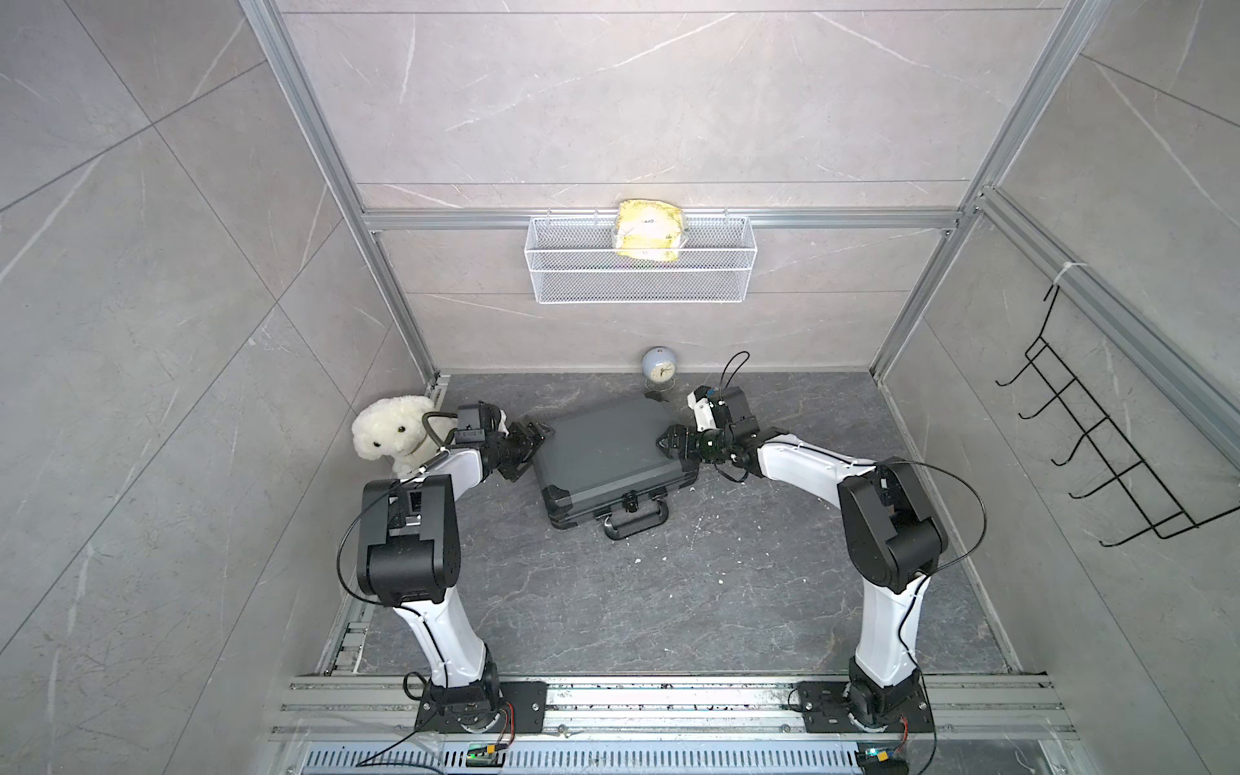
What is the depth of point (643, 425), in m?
0.999
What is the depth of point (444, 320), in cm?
114.3
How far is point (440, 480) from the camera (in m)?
0.536
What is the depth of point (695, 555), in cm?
91.9
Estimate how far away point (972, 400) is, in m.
0.955
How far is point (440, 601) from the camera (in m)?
0.525
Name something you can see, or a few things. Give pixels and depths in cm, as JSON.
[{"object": "white wire mesh basket", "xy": [563, 263], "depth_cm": 90.6}, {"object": "yellow packet in basket", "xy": [648, 230], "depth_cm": 87.7}, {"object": "black wire hook rack", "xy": [1047, 396], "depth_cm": 75.5}, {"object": "aluminium mounting rail", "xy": [316, 707], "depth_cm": 76.5}]
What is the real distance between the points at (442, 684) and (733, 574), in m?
0.524
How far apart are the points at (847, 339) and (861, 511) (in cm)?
78.8
